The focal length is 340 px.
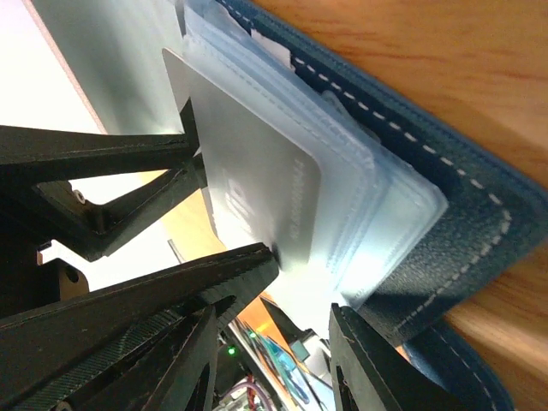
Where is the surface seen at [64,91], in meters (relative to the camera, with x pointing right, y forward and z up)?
(-0.327, 0.527, 0.177)

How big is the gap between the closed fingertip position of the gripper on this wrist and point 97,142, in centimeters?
8.0

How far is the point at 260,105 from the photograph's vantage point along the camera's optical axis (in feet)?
0.227

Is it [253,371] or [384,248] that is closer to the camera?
[384,248]

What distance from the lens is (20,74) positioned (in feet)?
1.598

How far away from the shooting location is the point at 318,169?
0.066 metres

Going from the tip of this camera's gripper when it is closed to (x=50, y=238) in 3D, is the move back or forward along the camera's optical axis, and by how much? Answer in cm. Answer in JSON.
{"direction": "forward", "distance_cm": 3.2}

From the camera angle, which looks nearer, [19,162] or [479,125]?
[479,125]

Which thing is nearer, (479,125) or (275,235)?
(479,125)

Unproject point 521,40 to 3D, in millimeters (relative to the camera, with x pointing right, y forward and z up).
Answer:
(26, 34, 17)

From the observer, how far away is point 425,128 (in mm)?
49

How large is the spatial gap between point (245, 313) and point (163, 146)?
0.805 ft

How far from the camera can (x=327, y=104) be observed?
61 mm

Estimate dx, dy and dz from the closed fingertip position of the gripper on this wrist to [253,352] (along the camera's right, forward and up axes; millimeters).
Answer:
(-25, 358, -168)

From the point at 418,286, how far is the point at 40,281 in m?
0.131

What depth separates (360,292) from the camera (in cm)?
8.4

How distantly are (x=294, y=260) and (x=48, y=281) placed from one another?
0.315 ft

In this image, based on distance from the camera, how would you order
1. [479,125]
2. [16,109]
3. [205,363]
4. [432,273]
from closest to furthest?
[479,125] < [432,273] < [205,363] < [16,109]

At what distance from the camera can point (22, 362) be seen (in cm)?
6.4

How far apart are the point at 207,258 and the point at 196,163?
48mm

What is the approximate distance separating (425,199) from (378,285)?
1.23 inches

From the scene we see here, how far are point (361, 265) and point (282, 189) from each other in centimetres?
2.5

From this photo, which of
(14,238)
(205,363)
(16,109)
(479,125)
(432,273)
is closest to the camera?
(479,125)

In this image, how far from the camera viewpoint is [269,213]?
92 millimetres

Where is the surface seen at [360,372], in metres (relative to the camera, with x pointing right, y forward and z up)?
(0.017, 0.065, -0.033)

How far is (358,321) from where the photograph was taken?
0.079m

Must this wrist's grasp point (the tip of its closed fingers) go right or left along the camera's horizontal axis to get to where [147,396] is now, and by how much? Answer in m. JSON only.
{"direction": "left", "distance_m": 0.020}
